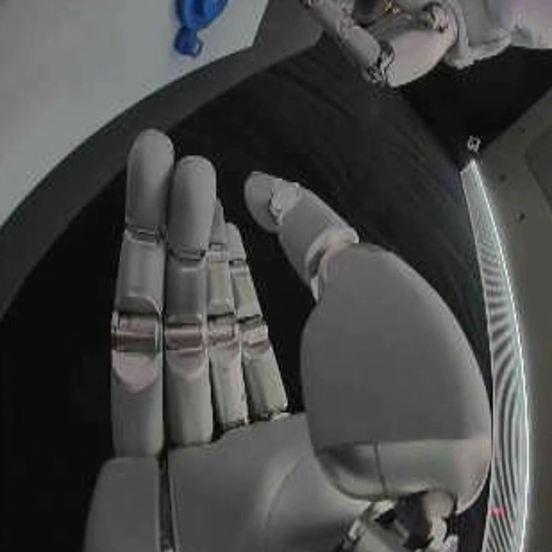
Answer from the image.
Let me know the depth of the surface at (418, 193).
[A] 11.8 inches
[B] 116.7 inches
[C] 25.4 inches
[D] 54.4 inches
[D]
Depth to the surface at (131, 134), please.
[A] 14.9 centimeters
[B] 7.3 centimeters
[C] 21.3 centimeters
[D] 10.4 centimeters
[C]
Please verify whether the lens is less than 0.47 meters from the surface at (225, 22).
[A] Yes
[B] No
[A]
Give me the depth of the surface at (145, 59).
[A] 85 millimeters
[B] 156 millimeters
[B]
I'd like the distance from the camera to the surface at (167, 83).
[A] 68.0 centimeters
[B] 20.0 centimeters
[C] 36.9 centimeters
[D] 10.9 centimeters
[B]
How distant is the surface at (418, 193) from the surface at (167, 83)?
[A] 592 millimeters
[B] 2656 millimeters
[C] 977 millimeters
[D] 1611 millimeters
[D]
